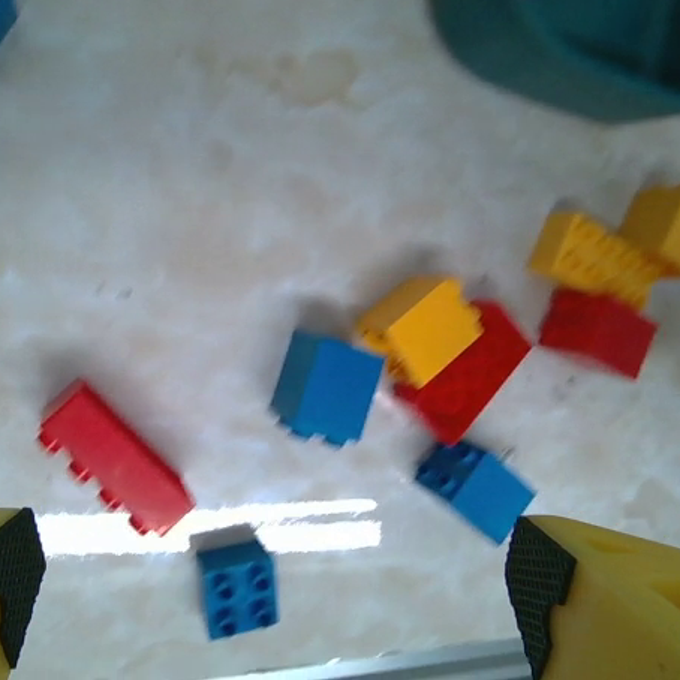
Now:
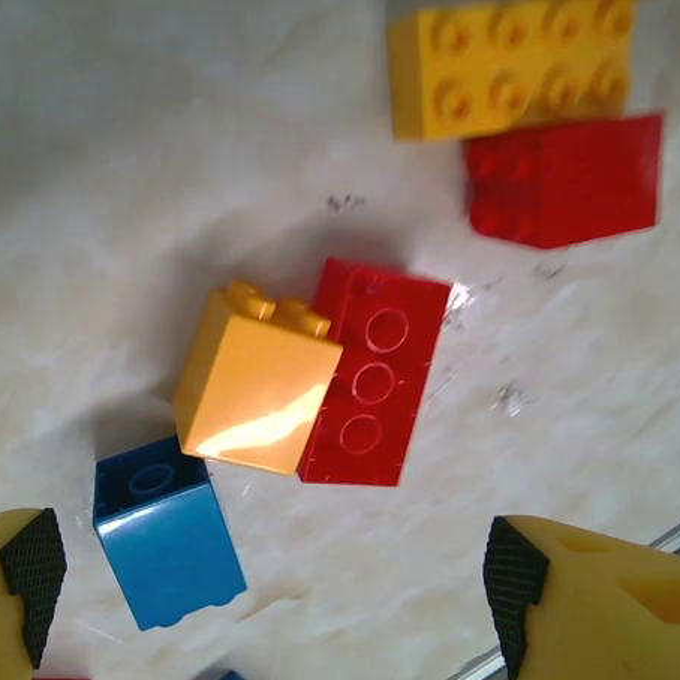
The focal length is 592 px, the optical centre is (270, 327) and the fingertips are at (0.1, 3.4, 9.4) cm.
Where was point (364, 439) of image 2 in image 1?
[451, 405]
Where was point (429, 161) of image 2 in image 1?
[536, 289]
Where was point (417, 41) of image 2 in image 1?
[569, 224]
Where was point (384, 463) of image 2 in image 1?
[453, 427]
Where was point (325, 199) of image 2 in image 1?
[483, 273]
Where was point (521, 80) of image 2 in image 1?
[602, 272]
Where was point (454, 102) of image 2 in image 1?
[573, 261]
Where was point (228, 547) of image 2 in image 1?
[366, 406]
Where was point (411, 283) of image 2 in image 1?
[514, 331]
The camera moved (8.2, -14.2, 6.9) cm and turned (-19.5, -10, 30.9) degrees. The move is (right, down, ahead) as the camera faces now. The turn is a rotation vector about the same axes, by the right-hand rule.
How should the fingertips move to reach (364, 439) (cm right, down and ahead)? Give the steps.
In image 1: (451, 405)
Lens distortion: small
Corrected for the turn = (451, 405) rotated by (19.5, 10, -30.9) degrees = (538, 61)
Shift in y = 61 - 439 = -378 px
Pixels from centre = 61 - 327 = -266 px
Depth = (focal length * move down - pixels from centre * move ahead) / shift = (592 * (-14.2) - (-266) * 6.9) / (-378) = (-8406.4 - (-1835.4)) / (-378) = -6571 / (-378) = 17.4 cm
Right of the camera = (x - centre x) * depth / focal length = (364 - 270) * 17.4 / 592 = 2.8 cm
Down from the camera = (y - centre y) * depth / focal length = (439 - 327) * 17.4 / 592 = 3.3 cm
From the fingertips = (right, down, depth) - fingertips = (2.8, 3.3, 17.4) - (0.1, 3.4, 9.4) = (2.7, -0.1, 8.0) cm
If I closed now, would that point be between the fingertips? no
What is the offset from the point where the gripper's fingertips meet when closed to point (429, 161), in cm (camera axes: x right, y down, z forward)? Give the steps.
In image 1: (536, 289)
Lens distortion: small
Corrected for the turn = (536, 289) rotated by (19.5, 10, -30.9) degrees = (581, -136)
Shift in y = -136 - 161 = -297 px
Pixels from centre = -136 - 327 = -463 px
Depth = (focal length * move down - pixels from centre * move ahead) / shift = (592 * (-14.2) - (-463) * 6.9) / (-297) = (-8406.4 - (-3194.7)) / (-297) = -5211.7 / (-297) = 17.5 cm
Right of the camera = (x - centre x) * depth / focal length = (429 - 270) * 17.5 / 592 = 4.7 cm
Down from the camera = (y - centre y) * depth / focal length = (161 - 327) * 17.5 / 592 = -4.9 cm
From the fingertips = (right, down, depth) - fingertips = (4.7, -4.9, 17.5) - (0.1, 3.4, 9.4) = (4.6, -8.3, 8.1) cm
If I closed now, would that point be between the fingertips? no
